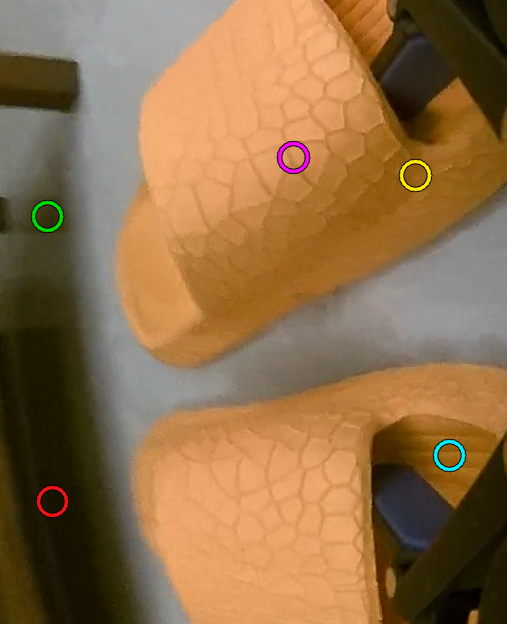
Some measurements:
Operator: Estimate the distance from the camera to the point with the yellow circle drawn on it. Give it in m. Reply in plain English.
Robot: The point with the yellow circle drawn on it lies at roughly 0.115 meters from the camera.
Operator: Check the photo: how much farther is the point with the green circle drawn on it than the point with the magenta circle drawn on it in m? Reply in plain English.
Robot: Along the optical axis, the point with the green circle drawn on it is offset behind the point with the magenta circle drawn on it by 0.352 meters.
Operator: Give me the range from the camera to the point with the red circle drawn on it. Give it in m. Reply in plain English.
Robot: Relative to the camera, the point with the red circle drawn on it sits at a depth of 0.527 meters.
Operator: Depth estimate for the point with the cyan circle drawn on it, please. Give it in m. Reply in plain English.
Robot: The range from the camera to the point with the cyan circle drawn on it is 0.120 meters.
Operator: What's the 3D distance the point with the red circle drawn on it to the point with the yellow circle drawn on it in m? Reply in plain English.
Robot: The point with the yellow circle drawn on it lies at a distance from the point with the red circle drawn on it of about 0.530 meters.
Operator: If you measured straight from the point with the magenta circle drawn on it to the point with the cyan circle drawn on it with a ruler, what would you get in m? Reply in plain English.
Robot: From the point with the magenta circle drawn on it to the point with the cyan circle drawn on it it is 0.076 meters.
